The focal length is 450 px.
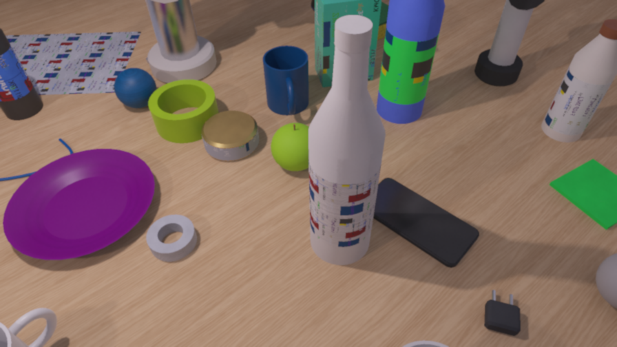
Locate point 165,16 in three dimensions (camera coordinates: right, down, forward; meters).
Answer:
(-0.235, -0.259, 0.742)

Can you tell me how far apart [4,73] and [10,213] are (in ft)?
0.795

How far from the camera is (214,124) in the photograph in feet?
2.248

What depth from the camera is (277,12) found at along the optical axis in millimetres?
992

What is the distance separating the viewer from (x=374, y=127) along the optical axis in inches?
16.47

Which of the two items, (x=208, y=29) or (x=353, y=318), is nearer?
(x=353, y=318)

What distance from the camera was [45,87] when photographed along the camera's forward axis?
81.6cm

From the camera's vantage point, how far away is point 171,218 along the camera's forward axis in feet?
1.918

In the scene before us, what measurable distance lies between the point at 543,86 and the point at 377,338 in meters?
0.566

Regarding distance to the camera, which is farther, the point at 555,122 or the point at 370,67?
the point at 370,67

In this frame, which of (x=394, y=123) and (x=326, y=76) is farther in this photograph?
(x=326, y=76)

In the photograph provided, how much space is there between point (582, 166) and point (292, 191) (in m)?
0.422

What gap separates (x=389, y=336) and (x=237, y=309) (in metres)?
0.174

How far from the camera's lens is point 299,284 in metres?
0.538

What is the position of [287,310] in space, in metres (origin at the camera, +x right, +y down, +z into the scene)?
(-0.024, 0.157, 0.516)

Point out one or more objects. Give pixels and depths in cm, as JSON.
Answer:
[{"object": "plate", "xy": [78, 204], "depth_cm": 62.3}, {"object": "bottle", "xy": [583, 86], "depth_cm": 62.8}]

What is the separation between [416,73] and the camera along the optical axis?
663 mm

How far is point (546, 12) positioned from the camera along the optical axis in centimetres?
97.8
